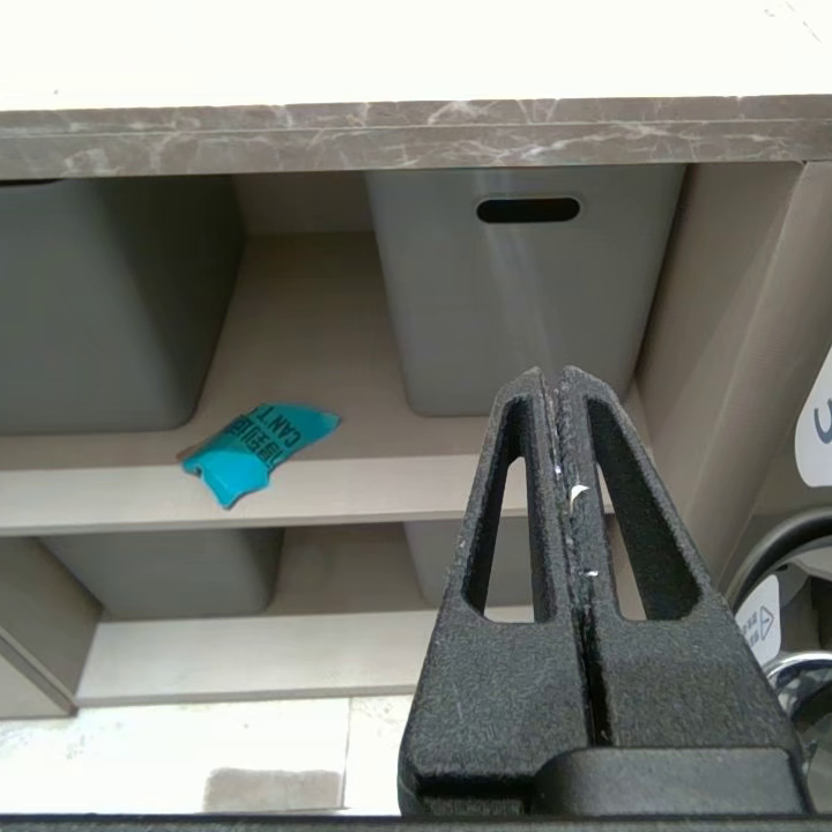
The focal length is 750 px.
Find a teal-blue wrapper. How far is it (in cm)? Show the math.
Position in the image: (235, 460)
Opposite edges: (206, 484), (311, 409)
Apparent span = √((311 - 206)² + (484 - 409)²) = 129 px
Actual span ≈ 12.5 cm
Depth = focal length · actual span / apparent span = 750 · 12.5 / 129 = 72.7 cm
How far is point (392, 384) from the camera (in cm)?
81.0
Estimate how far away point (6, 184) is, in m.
0.53
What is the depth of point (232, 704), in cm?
100.7
